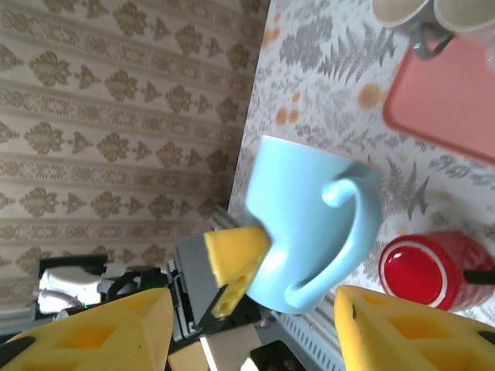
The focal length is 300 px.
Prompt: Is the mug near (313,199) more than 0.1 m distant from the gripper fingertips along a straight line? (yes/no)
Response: no

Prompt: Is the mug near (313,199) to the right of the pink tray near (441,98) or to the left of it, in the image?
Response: left

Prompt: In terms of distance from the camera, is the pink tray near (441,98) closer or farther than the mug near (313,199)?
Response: farther

